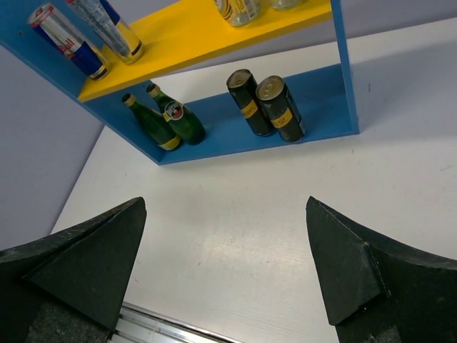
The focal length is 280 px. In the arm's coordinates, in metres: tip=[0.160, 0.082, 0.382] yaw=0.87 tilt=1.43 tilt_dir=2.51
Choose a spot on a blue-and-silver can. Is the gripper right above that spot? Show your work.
Blue-and-silver can: pixel (97, 13)
Spot straight below the gripper: (336, 292)
Error right in the image ≈ -0.242 m
Error up in the image ≈ 0.378 m
Image right, in the arm's axes = (cos(yaw), sin(yaw)) = (cos(0.87), sin(0.87)) = (0.645, 0.764)
Image up, in the arm's axes = (-sin(yaw), cos(yaw)) = (-0.764, 0.645)
Move = error right · image right + error up · image up = -0.242 · (0.645, 0.764) + 0.378 · (-0.764, 0.645) = (-0.445, 0.059) m
Target = tip + move = (0.160, 0.082) + (-0.445, 0.059) = (-0.285, 0.141) m
Length of the move = √((-0.445)² + 0.059²) = 0.449 m
Lined up (within 0.02 m)? 0.449 ≥ 0.02, so no
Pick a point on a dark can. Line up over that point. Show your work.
Dark can: pixel (241, 85)
Spot straight below the gripper: (336, 292)
Error right in the image ≈ -0.088 m
Error up in the image ≈ 0.349 m
Image right, in the arm's axes = (cos(yaw), sin(yaw)) = (cos(0.87), sin(0.87)) = (0.645, 0.764)
Image up, in the arm's axes = (-sin(yaw), cos(yaw)) = (-0.764, 0.645)
Move = error right · image right + error up · image up = -0.088 · (0.645, 0.764) + 0.349 · (-0.764, 0.645) = (-0.323, 0.158) m
Target = tip + move = (0.160, 0.082) + (-0.323, 0.158) = (-0.163, 0.240) m
Length of the move = √((-0.323)² + 0.158²) = 0.360 m
Lined up to begin with (within 0.02 m)? 0.360 ≥ 0.02, so no
